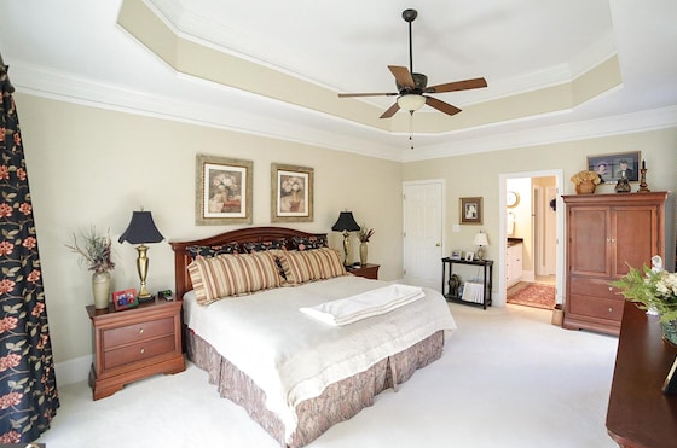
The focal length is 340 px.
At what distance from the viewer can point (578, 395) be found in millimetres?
2709

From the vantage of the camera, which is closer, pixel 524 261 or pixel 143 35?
pixel 143 35

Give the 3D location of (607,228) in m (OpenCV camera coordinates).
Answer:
(3.24, 0.06, 3.86)

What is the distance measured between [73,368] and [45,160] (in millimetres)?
1865

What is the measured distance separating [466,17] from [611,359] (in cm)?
364

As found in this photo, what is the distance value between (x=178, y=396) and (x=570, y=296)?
177 inches

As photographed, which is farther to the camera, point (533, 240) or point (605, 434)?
point (533, 240)

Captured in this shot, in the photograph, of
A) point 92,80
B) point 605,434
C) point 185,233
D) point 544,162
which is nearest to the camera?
point 605,434

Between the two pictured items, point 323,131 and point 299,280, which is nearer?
point 299,280

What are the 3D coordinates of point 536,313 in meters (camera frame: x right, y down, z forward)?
(2.95, 1.33, 4.87)

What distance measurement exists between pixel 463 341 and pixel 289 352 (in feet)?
8.10

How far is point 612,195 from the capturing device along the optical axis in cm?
378

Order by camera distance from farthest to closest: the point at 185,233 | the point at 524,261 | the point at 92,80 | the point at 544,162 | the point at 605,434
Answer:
the point at 524,261 → the point at 544,162 → the point at 185,233 → the point at 92,80 → the point at 605,434

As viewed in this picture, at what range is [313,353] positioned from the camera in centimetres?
229

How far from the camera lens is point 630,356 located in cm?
149

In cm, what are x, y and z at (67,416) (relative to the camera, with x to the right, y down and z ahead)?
(-200, 142, 265)

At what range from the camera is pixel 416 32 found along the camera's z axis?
10.2 ft

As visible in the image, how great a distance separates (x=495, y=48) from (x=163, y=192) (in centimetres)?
380

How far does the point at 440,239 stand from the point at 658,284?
440cm

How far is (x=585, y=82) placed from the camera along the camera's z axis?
141 inches

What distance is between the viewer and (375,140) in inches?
218

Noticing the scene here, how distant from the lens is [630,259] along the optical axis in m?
3.73

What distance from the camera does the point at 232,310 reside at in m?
2.94
